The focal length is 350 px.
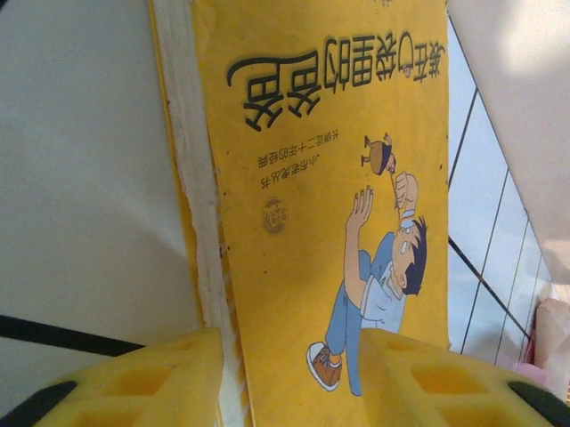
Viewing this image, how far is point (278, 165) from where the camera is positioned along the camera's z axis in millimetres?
92

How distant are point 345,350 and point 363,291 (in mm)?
21

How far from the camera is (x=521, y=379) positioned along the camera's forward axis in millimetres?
65

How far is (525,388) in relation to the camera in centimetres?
6.1

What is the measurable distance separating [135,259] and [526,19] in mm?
213

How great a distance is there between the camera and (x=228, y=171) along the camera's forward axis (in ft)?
0.268

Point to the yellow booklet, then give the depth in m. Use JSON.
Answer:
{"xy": [303, 178], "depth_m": 0.099}

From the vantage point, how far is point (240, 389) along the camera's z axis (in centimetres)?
8.9

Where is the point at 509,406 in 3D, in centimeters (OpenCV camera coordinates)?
(3.7, 3.1, 5.6)

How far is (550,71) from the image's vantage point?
0.649 ft

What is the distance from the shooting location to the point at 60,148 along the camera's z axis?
7.1 cm

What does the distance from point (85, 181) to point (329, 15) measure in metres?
0.080

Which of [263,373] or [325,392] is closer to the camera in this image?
[263,373]

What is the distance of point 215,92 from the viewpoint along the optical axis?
0.253 ft

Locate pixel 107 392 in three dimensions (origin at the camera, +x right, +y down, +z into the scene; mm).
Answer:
(-31, 31, 62)

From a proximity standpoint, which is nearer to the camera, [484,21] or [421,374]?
[421,374]

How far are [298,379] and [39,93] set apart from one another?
9.5 cm

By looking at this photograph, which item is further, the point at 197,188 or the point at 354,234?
the point at 354,234
